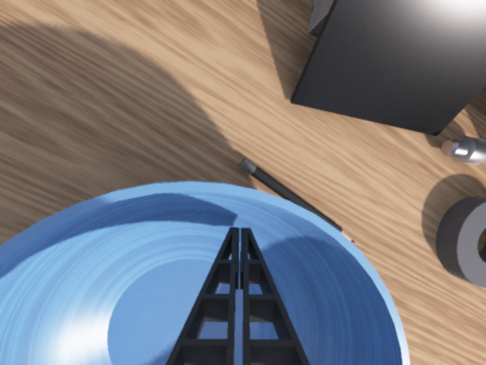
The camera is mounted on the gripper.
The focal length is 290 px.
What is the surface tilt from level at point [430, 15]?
45°.
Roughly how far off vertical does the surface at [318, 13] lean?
0°.
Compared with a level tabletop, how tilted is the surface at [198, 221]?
39°.
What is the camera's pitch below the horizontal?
77°.
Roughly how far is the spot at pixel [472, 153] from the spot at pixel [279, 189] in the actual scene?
0.148 m.
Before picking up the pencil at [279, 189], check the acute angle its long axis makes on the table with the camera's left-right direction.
35°.
